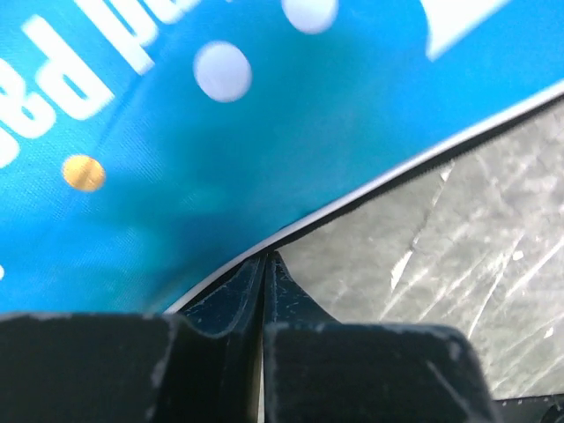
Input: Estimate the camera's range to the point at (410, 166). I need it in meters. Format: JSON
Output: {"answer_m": 0.150}
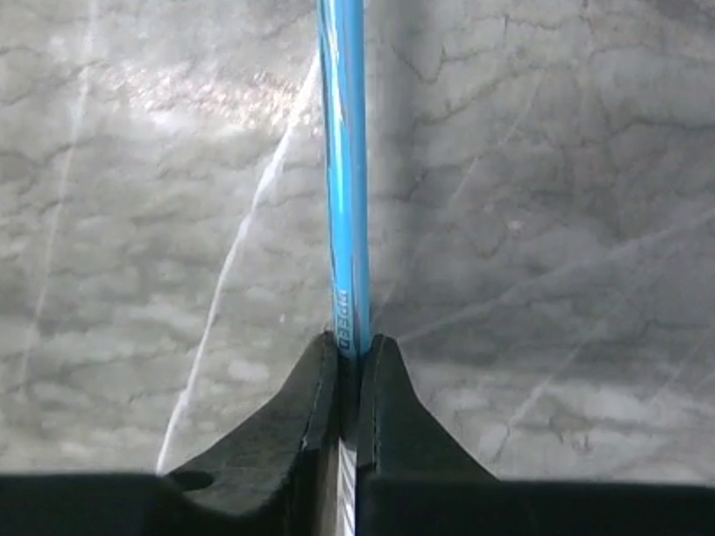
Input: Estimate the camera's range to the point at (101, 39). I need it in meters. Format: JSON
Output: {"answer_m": 0.132}
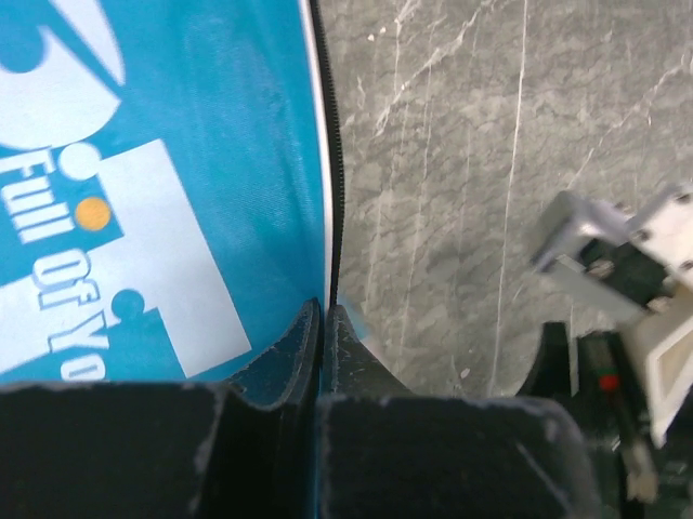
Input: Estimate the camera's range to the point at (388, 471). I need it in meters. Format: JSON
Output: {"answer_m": 0.030}
